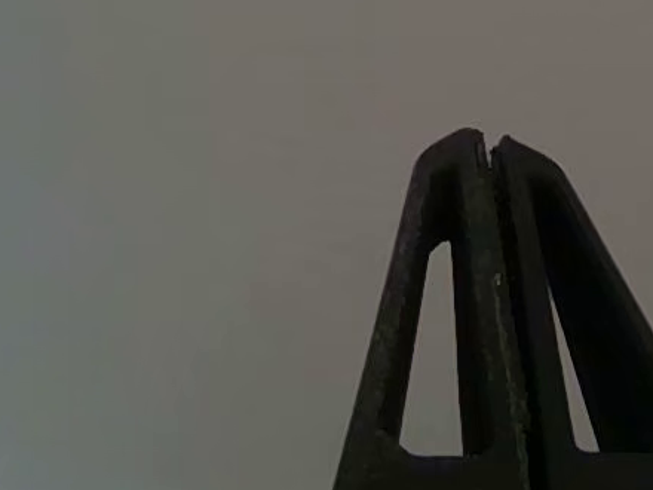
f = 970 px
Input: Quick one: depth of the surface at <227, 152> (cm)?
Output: about 56.9 centimeters
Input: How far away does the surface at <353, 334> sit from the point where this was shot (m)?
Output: about 0.661 meters
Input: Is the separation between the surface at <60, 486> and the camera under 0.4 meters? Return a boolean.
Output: false
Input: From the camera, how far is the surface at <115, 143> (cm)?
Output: about 57.4 centimeters
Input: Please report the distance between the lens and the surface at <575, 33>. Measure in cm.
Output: about 48.5 centimeters
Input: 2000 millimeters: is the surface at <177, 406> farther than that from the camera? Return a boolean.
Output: false
